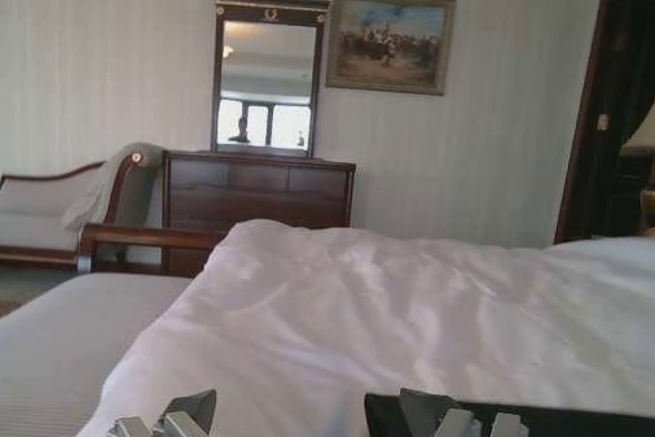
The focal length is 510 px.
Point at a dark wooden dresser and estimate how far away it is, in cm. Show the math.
Position in the image: (212, 189)
Opposite edges: (164, 189), (351, 200)
Span in pixels = √((351 − 164)² + (200 − 189)²) = 187 px
Actual span ≈ 114.2 cm
Distance from the camera = focal length × actual span / span in pixels = 510 × 114.2 / 187 = 311.5 cm
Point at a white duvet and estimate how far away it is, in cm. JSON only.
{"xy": [471, 337], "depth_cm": 60.0}
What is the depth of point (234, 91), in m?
3.410
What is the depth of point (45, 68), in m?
3.384
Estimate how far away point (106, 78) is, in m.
3.408
